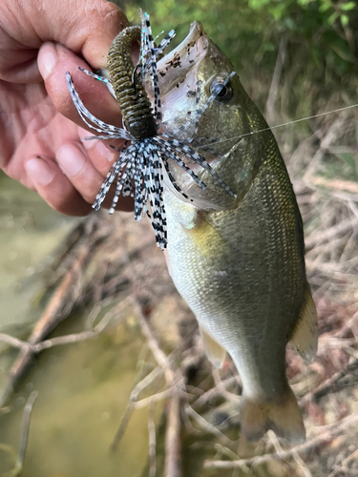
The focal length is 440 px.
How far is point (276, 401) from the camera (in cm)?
29.3
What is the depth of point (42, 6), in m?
0.22
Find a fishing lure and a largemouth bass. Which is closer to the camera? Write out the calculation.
Fishing lure: at (144, 130), depth ≈ 17.4 cm
Largemouth bass: at (216, 212), depth ≈ 22.4 cm
Depths: 17.4 < 22.4
Answer: fishing lure
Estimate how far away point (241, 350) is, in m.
0.27
